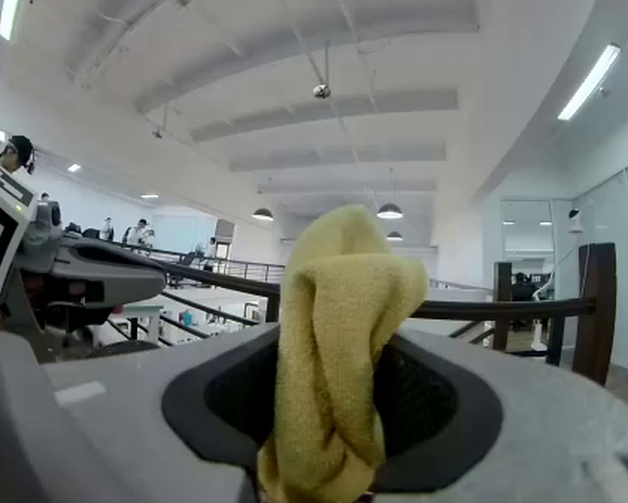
<question>Find the distance between the spot at pixel [273, 115] and the camera.
A. 1.82 metres
B. 3.71 metres
C. 2.60 metres
D. 1.28 metres</question>
<answer>B.</answer>
<question>How far away does the spot at pixel [185, 76] sit from the point where this was shot?
A. 2.64 metres
B. 23.30 metres
C. 5.46 metres
D. 11.28 metres</question>
<answer>A.</answer>
<question>How far is the spot at pixel [491, 248] away from the spot at pixel [445, 164]?
A. 0.61 metres
B. 0.32 metres
C. 1.14 metres
D. 2.14 metres</question>
<answer>D.</answer>
<question>Find the distance between the spot at pixel [224, 157] and the spot at pixel [273, 115].
A. 2.19 metres
B. 3.75 metres</question>
<answer>A.</answer>
<question>From the camera, how far is the spot at pixel [385, 33]?
A. 0.88 metres
B. 1.62 metres
C. 2.97 metres
D. 5.45 metres</question>
<answer>B.</answer>
<question>In three-dimensional space, how far apart are the spot at pixel [185, 76] and the spot at pixel [385, 33]?
A. 11.08 metres
B. 5.75 metres
C. 2.98 metres</question>
<answer>C.</answer>
<question>How far is the spot at pixel [503, 67] from where the picture was taken?
A. 0.66 metres
B. 0.40 metres
C. 1.09 metres
D. 1.79 metres</question>
<answer>C.</answer>
